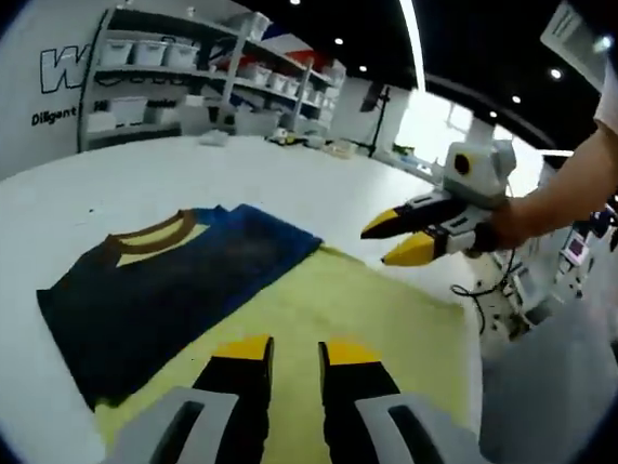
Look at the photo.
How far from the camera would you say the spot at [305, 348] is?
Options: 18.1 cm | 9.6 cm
18.1 cm

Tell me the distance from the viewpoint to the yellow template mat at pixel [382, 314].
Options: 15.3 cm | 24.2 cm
24.2 cm

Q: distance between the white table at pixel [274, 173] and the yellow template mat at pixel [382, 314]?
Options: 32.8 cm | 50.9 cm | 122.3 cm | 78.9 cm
50.9 cm

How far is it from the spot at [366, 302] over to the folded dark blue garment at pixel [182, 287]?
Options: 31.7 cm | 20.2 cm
20.2 cm

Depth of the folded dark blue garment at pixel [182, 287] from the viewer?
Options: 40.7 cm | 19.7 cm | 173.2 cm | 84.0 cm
19.7 cm

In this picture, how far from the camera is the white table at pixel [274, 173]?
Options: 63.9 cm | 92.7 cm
63.9 cm

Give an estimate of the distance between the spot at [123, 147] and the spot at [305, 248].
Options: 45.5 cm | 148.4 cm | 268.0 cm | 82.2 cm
82.2 cm

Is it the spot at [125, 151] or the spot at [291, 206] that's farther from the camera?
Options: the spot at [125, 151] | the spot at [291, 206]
the spot at [125, 151]

